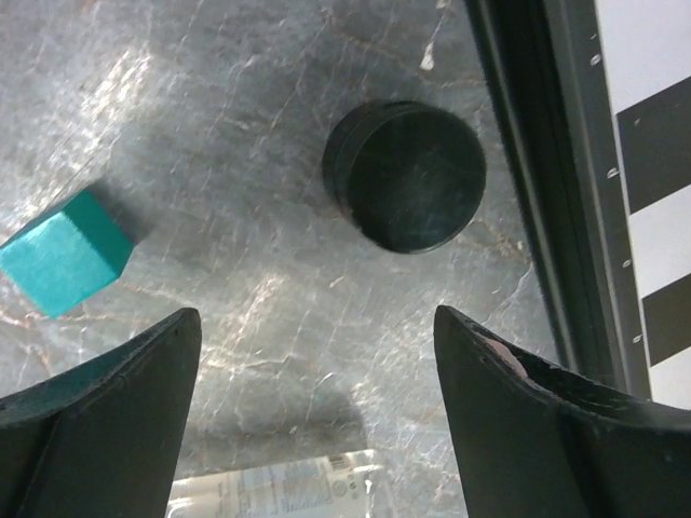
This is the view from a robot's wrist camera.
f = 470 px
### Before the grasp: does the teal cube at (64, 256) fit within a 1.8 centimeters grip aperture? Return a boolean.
False

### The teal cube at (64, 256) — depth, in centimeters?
Depth: 13.1 centimeters.

